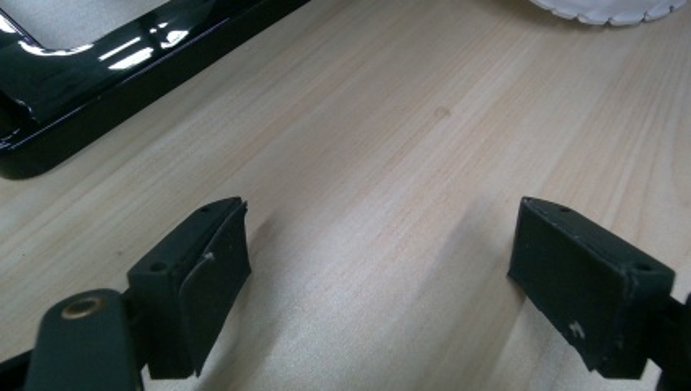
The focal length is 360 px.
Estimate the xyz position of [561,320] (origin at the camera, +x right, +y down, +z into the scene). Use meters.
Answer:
(0.042, 0.024, 0.069)

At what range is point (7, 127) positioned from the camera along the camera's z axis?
10.7cm

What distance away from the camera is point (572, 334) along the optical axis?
0.066 metres

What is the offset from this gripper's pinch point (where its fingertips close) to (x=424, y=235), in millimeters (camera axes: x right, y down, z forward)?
(15, 5, -4)

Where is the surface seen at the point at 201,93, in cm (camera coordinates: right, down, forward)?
(-5.6, -4.0, 13.6)

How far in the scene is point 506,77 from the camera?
14.3 cm

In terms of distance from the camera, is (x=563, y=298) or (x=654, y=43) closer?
(x=563, y=298)

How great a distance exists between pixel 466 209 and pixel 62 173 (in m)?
0.136

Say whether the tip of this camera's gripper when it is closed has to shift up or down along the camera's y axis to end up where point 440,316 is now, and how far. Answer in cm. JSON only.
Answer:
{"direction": "down", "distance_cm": 2.6}

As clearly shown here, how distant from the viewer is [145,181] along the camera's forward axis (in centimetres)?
11.8

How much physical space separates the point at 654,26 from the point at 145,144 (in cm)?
21.9

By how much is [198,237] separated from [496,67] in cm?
13.3

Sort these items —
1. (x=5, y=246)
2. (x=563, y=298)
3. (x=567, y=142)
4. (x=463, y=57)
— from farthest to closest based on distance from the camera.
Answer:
1. (x=463, y=57)
2. (x=567, y=142)
3. (x=5, y=246)
4. (x=563, y=298)

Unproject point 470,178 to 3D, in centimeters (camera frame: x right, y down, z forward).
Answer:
(4.2, -0.6, 12.0)

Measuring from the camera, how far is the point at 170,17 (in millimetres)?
139

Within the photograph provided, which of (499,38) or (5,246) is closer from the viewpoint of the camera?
(5,246)

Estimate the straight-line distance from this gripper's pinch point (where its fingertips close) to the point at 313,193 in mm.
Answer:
22

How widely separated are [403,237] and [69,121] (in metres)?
0.115

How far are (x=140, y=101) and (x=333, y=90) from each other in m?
0.072

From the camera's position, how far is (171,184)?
11.7 cm

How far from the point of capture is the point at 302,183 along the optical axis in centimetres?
11.8

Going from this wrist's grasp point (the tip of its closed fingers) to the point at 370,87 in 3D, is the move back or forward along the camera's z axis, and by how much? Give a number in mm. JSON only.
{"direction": "forward", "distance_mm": 26}

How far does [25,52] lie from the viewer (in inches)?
5.01

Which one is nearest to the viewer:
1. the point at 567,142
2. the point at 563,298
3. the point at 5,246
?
the point at 563,298

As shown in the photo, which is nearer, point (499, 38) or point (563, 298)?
point (563, 298)

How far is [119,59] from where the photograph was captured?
127mm

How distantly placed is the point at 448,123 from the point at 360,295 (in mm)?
72
